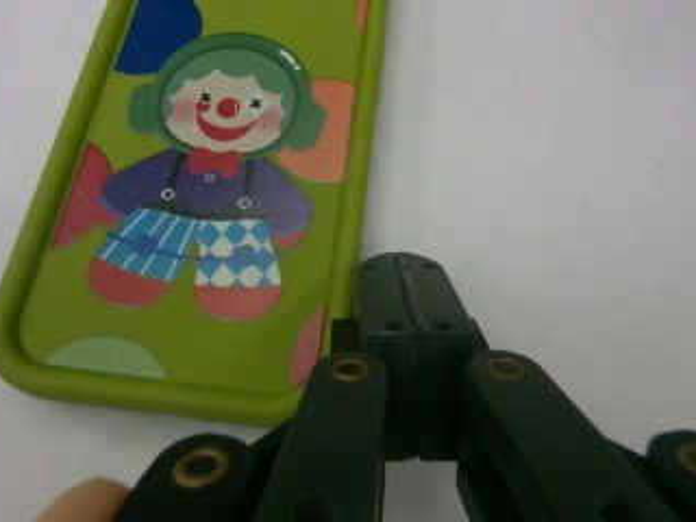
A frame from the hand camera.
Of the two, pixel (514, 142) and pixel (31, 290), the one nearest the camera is pixel (31, 290).
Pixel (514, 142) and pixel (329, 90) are 0.054 m apart.
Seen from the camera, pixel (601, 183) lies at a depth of 0.129 m.
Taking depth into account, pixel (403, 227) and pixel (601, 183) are 0.058 m apart.
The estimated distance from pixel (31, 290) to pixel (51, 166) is 0.031 m.
